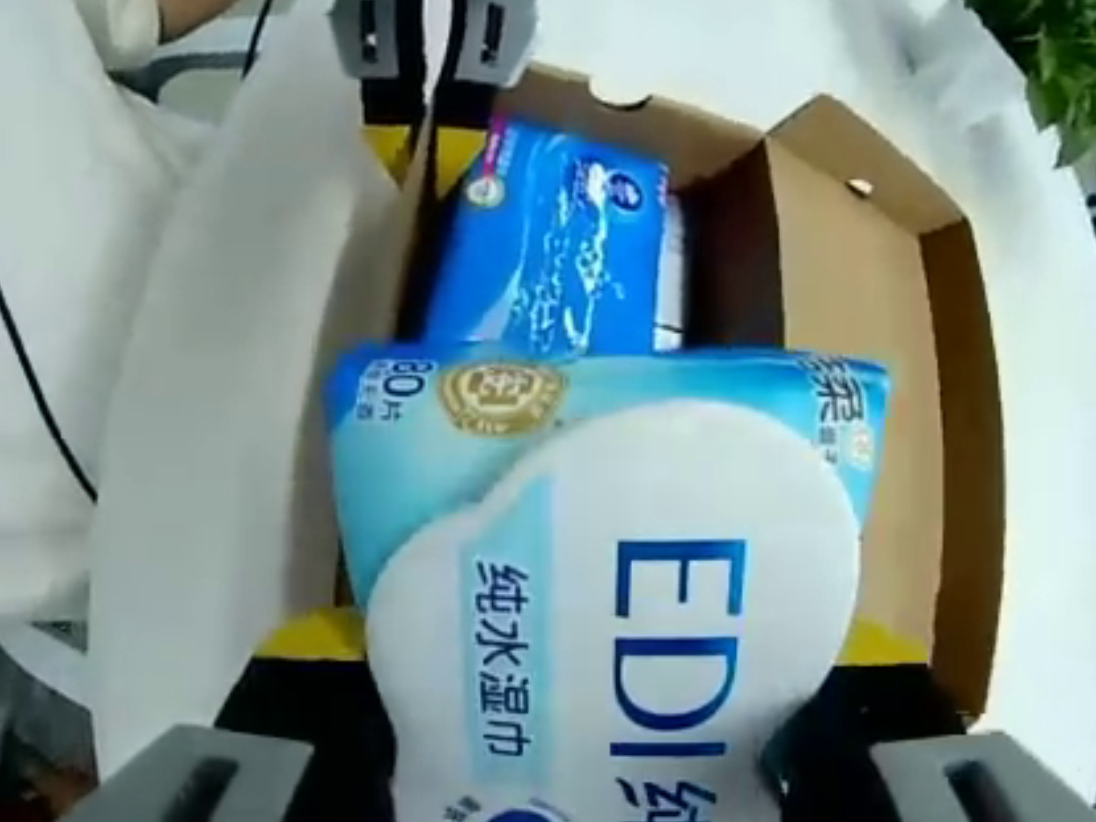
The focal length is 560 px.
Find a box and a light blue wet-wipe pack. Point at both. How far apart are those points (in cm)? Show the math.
Box: at (822, 247), depth ~ 24.2 cm
Light blue wet-wipe pack: at (558, 233), depth ~ 23.1 cm
Offset in the image plane ~ 12.5 cm
Depth offset = 24.2 - 23.1 = 1.1 cm
Total distance = sqrt(offset in the image plane**2 + depth offset**2) = sqrt(12.5**2 + 1.1**2) = 12.5 cm
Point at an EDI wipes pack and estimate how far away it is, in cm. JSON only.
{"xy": [616, 593], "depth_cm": 7.0}
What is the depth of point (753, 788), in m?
0.066
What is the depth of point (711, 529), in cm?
7.0
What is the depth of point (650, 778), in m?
0.067
